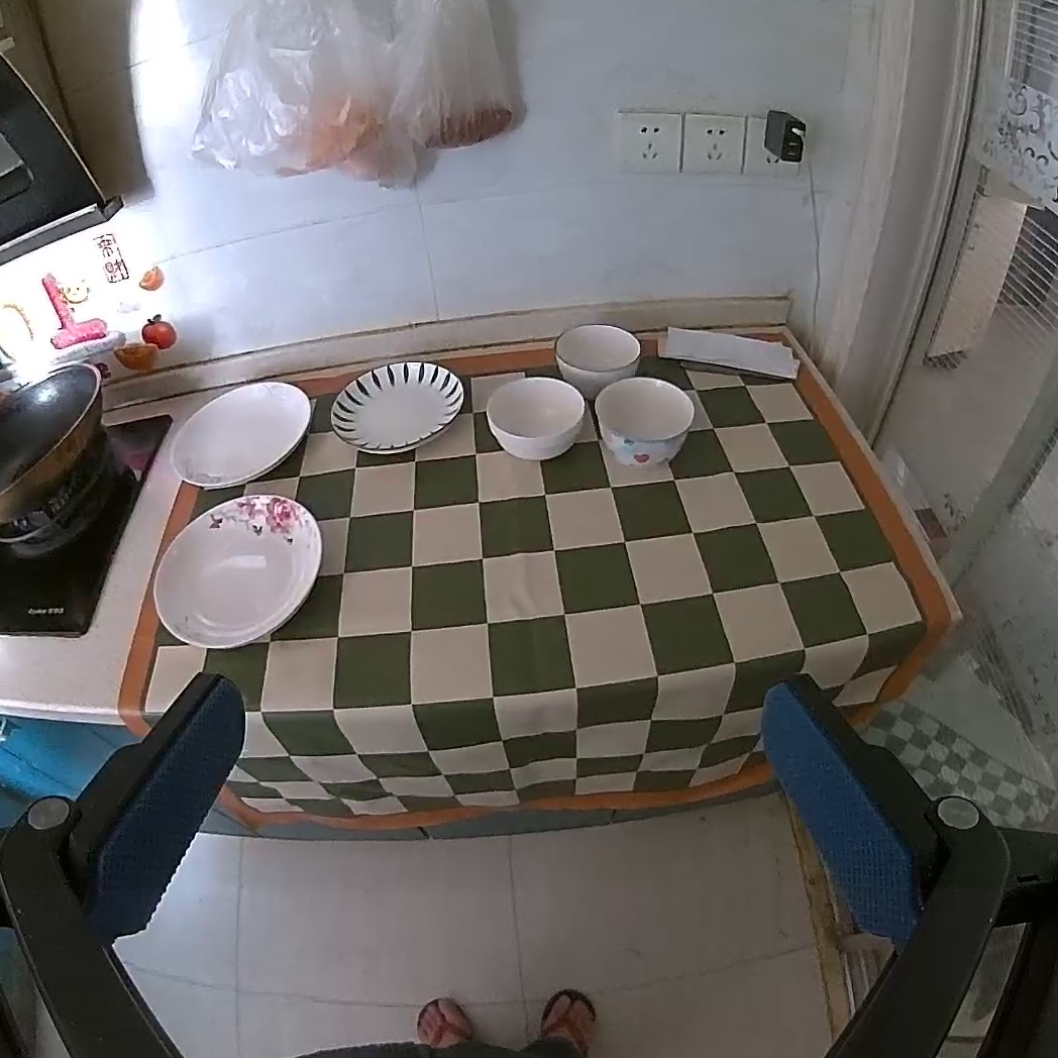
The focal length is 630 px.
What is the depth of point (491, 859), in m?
1.120
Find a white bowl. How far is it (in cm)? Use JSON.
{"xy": [535, 416], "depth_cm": 77.0}
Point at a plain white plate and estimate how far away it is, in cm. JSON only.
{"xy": [242, 431], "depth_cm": 83.3}
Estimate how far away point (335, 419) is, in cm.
80.5
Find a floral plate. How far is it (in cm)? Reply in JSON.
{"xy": [237, 570], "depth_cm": 66.5}
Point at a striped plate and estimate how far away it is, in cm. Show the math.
Pixel: (399, 406)
Endpoints: (336, 434), (458, 378)
Apparent span = sqrt((458 - 336)**2 + (434 - 378)**2) = 134 px
Actual span ~ 17.9 cm
Distance from the camera = focal length * actual span / apparent span = 630 * 17.9 / 134 = 84.2 cm
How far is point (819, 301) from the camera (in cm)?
83.6
